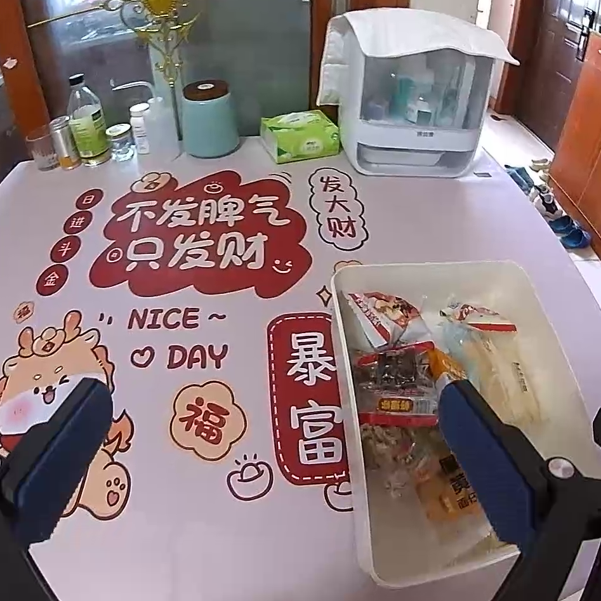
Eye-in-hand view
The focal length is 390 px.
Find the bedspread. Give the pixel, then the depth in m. Bedspread not visible.
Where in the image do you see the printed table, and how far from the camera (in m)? [210, 541], 0.297 m
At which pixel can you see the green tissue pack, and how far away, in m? [299, 136], 0.690 m
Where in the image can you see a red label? [394, 382]
